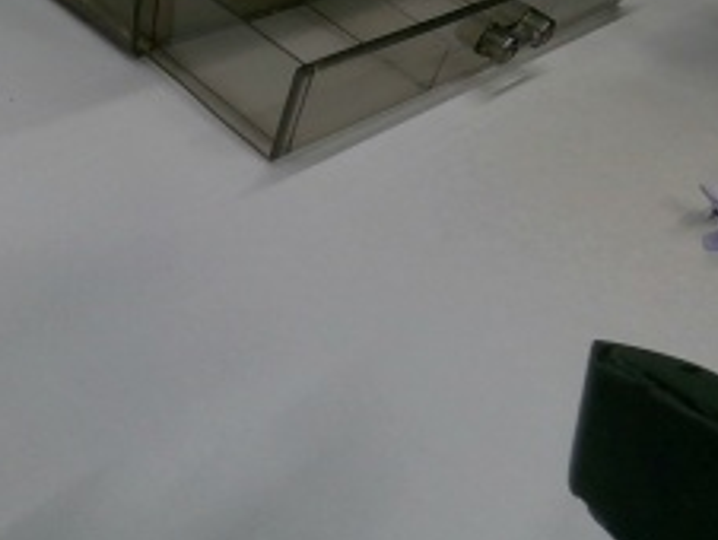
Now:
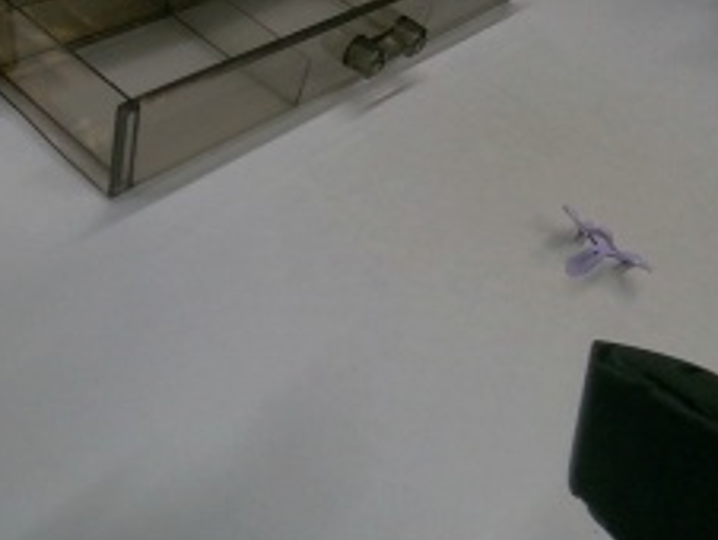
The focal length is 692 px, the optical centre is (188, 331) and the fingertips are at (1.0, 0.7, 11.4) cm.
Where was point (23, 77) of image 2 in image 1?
[181, 51]
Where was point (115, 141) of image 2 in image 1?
[287, 103]
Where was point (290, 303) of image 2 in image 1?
[446, 261]
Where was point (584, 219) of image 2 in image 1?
out of view
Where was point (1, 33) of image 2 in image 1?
[163, 8]
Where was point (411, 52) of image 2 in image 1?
[538, 43]
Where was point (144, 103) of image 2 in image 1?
[317, 68]
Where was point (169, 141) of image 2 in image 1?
[325, 111]
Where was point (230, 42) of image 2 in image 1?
[361, 31]
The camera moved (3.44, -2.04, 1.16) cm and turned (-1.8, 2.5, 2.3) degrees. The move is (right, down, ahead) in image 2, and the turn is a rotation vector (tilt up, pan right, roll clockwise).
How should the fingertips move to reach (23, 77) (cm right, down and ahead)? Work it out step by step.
In image 1: (181, 51)
Lens distortion: small
Without the rotation = (181, 51) rotated by (1.8, -2.5, -2.3) degrees = (139, 26)
Disparity in x = 139 − 23 = 116 px
Pixels from centre = 139 − 188 = -49 px
Depth = (focal length × move right − pixels from centre × move ahead) / disparity = (692 × 3.44 − (-49) × 1.16) / 116 = (2380.48 − (-56.84)) / 116 = 2437.32 / 116 = 21.0 cm
Right of the camera = (x − centre x) × depth / focal length = (23 − 188) × 21.0 / 692 = -5.0 cm
Down from the camera = (y − centre y) × depth / focal length = (77 − 331) × 21.0 / 692 = -7.7 cm
Offset = (right, down, depth) − fingertips = (-5.0, -7.7, 21.0) − (1.0, 0.7, 11.4) = (-6.0, -8.4, 9.6) cm
If I closed now, would that point be between the fingertips? no
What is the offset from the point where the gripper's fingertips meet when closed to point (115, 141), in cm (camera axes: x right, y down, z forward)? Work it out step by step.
In image 1: (287, 103)
Lens distortion: small
Without the rotation = (287, 103) rotated by (1.8, -2.5, -2.3) degrees = (248, 77)
Disparity in x = 248 − 115 = 133 px
Pixels from centre = 248 − 188 = 60 px
Depth = (focal length × move right − pixels from centre × move ahead) / disparity = (692 × 3.44 − 60 × 1.16) / 133 = (2380.48 − 69.6) / 133 = 2310.88 / 133 = 17.4 cm
Right of the camera = (x − centre x) × depth / focal length = (115 − 188) × 17.4 / 692 = -1.8 cm
Down from the camera = (y − centre y) × depth / focal length = (141 − 331) × 17.4 / 692 = -4.8 cm
Offset = (right, down, depth) − fingertips = (-1.8, -4.8, 17.4) − (1.0, 0.7, 11.4) = (-2.8, -5.5, 6.0) cm
If I closed now, would that point be between the fingertips? no
